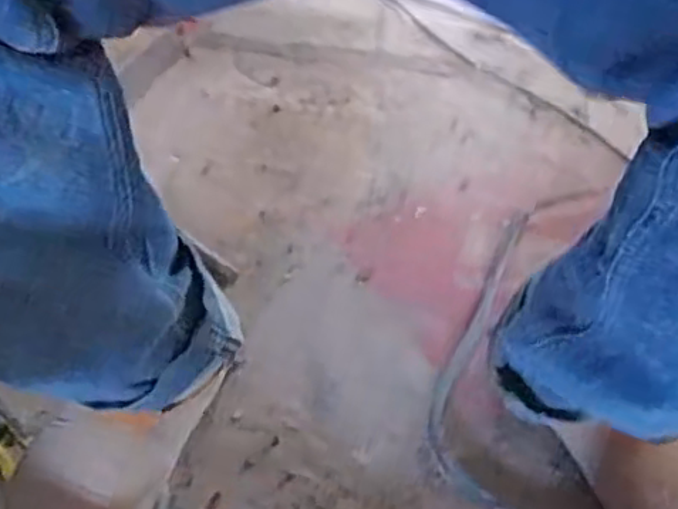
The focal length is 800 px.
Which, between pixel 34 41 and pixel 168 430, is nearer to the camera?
pixel 34 41

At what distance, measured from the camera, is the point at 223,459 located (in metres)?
0.503

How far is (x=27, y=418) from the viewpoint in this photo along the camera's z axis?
1.698 ft

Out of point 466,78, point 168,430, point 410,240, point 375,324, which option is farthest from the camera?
point 466,78

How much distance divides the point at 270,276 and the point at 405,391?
154mm

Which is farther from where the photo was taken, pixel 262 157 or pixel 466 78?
pixel 466 78

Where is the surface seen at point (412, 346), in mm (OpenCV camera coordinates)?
(53, 66, 574)

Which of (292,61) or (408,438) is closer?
(408,438)

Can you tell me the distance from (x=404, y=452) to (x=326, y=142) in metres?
0.364

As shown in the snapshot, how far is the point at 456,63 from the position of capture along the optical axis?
2.988 feet

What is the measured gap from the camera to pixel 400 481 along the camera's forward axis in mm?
489

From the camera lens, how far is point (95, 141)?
1.024 ft

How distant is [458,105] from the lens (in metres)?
0.829

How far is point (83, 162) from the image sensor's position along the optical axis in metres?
0.311

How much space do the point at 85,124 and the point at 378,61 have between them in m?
0.605

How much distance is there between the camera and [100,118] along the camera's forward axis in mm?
309

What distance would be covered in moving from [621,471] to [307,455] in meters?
0.187

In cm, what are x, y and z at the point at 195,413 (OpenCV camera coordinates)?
(-8.9, 9.8, 49.4)

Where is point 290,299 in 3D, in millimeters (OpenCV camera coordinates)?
(-37, 34, 615)

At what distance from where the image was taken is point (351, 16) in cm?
94.5

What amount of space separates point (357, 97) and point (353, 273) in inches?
10.36

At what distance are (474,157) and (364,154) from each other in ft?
0.336

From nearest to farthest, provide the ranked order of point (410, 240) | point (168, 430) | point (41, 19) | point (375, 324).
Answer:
1. point (41, 19)
2. point (168, 430)
3. point (375, 324)
4. point (410, 240)
